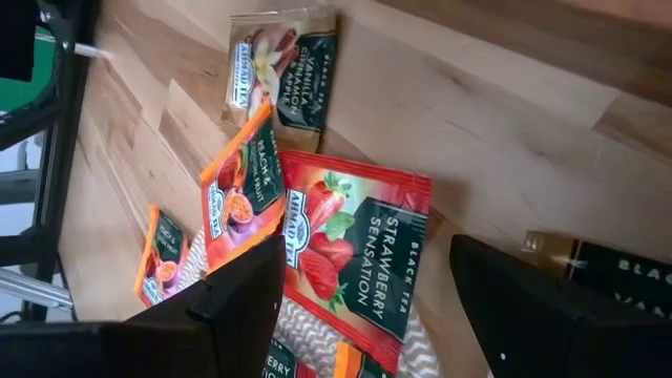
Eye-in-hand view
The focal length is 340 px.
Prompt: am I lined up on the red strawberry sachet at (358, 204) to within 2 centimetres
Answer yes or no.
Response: Yes.

